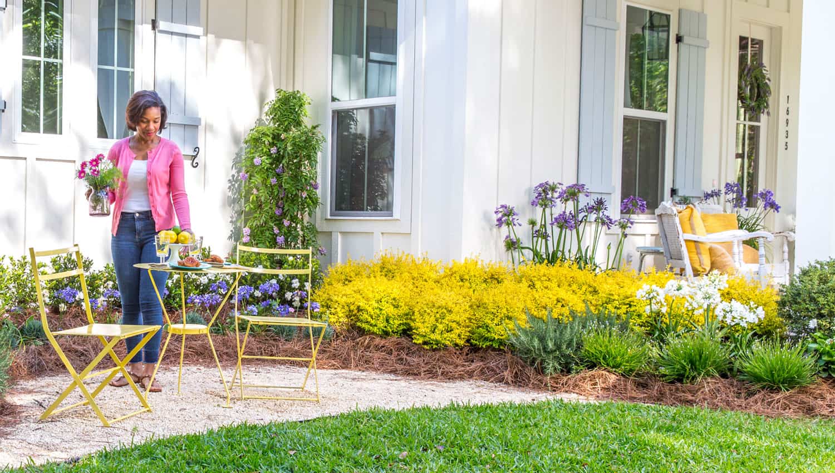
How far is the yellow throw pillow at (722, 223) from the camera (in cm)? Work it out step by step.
Edge pixels: (703, 223), (737, 218)
Real span ≈ 31.8 cm
Apparent span = √((737 − 703)² + (223 − 218)²) = 34 px
Focal length ≈ 830 px
Distance = focal length × real span ÷ apparent span = 830 × 31.8 ÷ 34 = 776.3 cm
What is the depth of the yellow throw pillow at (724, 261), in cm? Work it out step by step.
Edge pixels: (720, 245), (720, 273)
Real span ≈ 22.3 cm
Apparent span = 273 − 245 = 28 px
Distance = focal length × real span ÷ apparent span = 830 × 22.3 ÷ 28 = 661.0 cm
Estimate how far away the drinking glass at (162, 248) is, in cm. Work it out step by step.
Edge pixels: (161, 233), (161, 263)
Real span ≈ 15.7 cm
Apparent span = 263 − 233 = 30 px
Distance = focal length × real span ÷ apparent span = 830 × 15.7 ÷ 30 = 434.4 cm
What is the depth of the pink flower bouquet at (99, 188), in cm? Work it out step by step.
Edge pixels: (99, 153), (99, 216)
Real span ≈ 33.3 cm
Apparent span = 216 − 153 = 63 px
Distance = focal length × real span ÷ apparent span = 830 × 33.3 ÷ 63 = 438.7 cm
